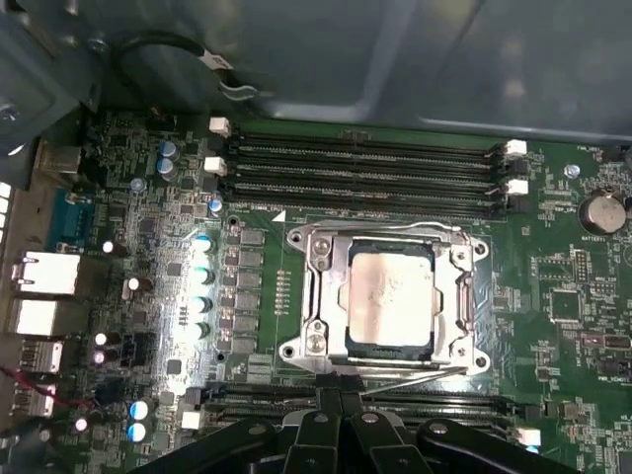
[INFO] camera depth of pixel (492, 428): 0.183 m.
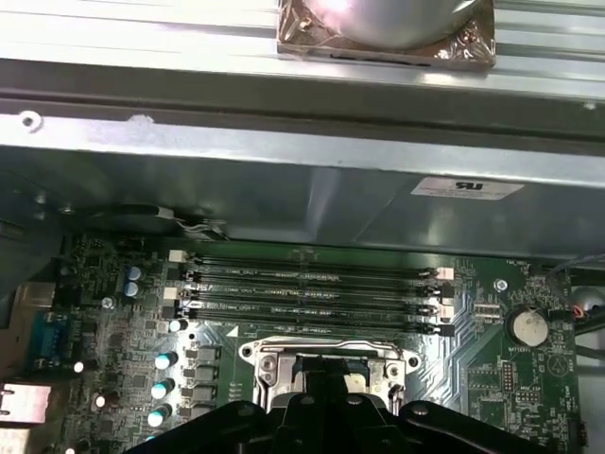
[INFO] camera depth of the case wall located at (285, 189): 0.138 m.
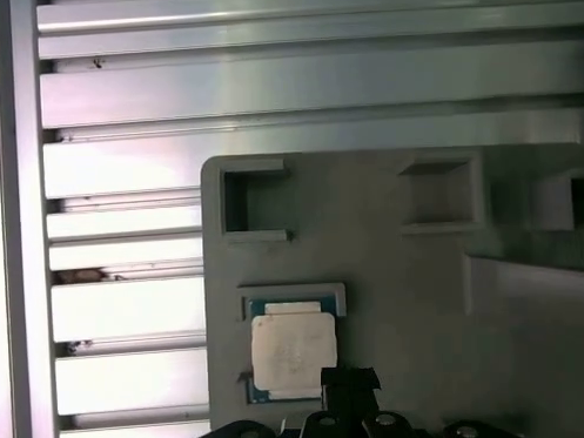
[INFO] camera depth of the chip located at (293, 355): 0.238 m.
